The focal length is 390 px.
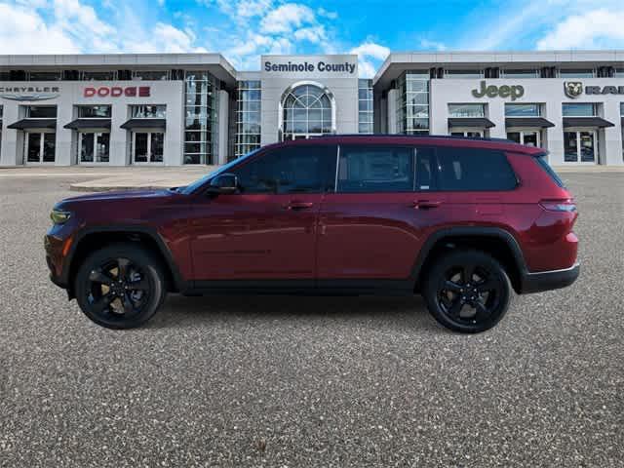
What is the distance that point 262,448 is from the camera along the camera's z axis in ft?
6.47

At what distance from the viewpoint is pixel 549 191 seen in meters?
3.53

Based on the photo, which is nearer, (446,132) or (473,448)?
(473,448)

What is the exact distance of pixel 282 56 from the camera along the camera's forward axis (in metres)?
39.9

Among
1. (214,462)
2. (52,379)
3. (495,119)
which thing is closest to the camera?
(214,462)

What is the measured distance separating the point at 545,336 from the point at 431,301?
0.99 m

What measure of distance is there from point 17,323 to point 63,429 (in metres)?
2.08

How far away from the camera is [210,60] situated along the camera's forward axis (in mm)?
39438

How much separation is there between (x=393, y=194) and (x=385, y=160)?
13.8 inches

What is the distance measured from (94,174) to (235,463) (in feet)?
90.5

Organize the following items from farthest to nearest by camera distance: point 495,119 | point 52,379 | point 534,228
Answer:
point 495,119
point 534,228
point 52,379

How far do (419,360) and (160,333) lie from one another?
7.16 ft

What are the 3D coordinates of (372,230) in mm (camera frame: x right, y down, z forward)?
(535, -30, 3443)

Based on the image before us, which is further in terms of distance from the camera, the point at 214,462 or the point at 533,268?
the point at 533,268

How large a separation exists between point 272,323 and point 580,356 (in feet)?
8.21

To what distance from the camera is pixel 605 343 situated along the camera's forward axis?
3193 mm

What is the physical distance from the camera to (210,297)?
14.5 feet

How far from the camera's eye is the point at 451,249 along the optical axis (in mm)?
3576

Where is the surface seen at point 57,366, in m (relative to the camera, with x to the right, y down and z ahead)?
(-1.84, 0.95, 2.83)

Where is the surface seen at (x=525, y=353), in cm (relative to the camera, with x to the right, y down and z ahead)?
(165, 93, 304)

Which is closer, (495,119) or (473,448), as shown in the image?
(473,448)

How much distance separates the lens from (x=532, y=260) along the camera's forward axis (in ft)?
11.4

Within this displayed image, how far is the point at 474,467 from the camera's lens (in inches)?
72.2
